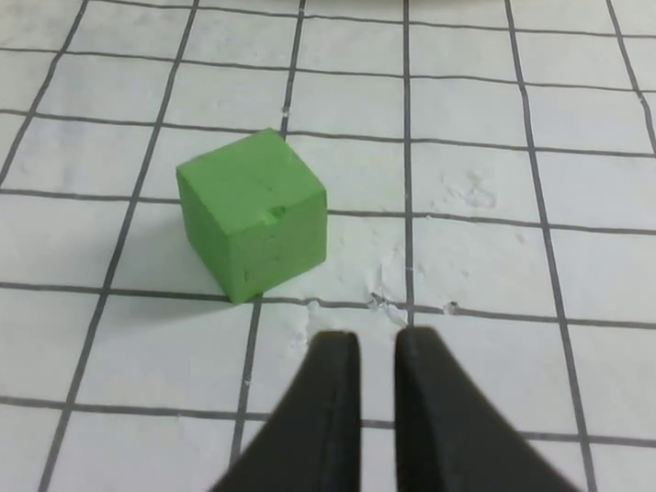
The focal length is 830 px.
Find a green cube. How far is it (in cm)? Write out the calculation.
Pixel: (252, 189)
Edge pixels: (223, 147), (289, 279)
Size in pixels = √((289 − 223)² + (279 − 147)²) = 148 px
Real size ≈ 4.7 cm
Distance = focal length × real size / size in pixels = 830 × 4.7 / 148 = 26.4 cm
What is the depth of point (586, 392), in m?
0.245
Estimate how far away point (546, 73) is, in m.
0.355
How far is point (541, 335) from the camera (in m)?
0.258
